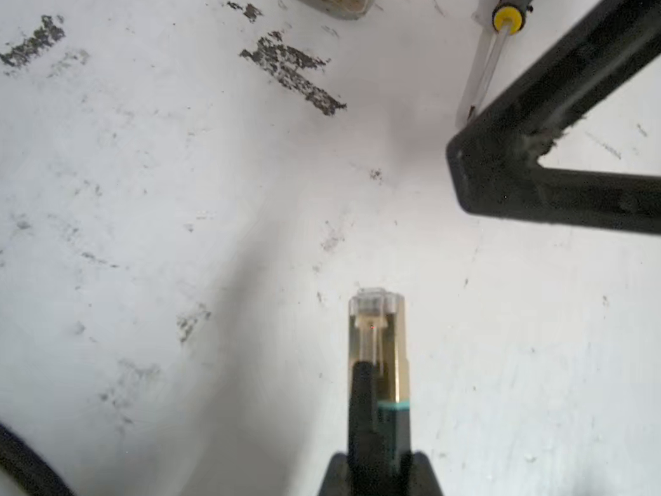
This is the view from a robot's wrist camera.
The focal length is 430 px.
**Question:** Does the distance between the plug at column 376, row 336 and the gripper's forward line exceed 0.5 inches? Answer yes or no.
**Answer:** Yes

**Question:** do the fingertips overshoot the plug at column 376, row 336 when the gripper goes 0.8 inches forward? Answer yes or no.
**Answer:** Yes

